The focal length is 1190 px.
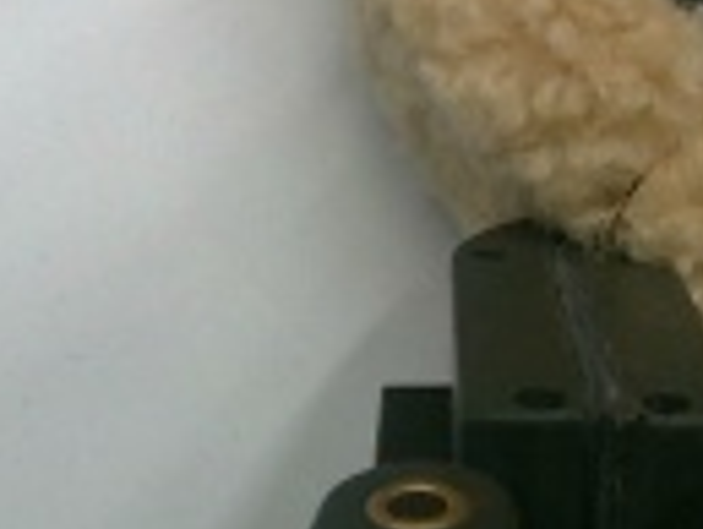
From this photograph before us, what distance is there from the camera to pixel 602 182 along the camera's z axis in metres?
0.097

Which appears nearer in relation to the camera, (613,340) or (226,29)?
(613,340)

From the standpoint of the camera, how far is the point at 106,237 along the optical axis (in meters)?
0.123

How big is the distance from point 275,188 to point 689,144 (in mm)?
46

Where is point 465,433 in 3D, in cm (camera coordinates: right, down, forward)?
(0.7, 1.1, 7.4)

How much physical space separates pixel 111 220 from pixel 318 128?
0.023m

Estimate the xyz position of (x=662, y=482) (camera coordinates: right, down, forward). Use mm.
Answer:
(20, 14, 73)

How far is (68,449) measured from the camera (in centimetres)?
11.2

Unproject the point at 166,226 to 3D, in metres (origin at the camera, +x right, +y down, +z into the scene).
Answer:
(-0.018, -0.004, 0.123)

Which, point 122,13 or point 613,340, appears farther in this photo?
point 122,13

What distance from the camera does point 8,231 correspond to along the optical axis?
0.406ft

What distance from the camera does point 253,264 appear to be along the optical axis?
0.121 metres

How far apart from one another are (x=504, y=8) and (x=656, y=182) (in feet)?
0.063

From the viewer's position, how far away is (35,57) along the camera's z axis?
13.4 cm

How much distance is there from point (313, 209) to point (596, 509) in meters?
0.056

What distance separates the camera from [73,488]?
0.362 ft

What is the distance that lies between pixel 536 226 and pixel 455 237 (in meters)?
0.021

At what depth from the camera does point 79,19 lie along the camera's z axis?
0.447 feet

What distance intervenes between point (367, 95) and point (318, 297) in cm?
2.5

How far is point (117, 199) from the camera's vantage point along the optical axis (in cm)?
12.5
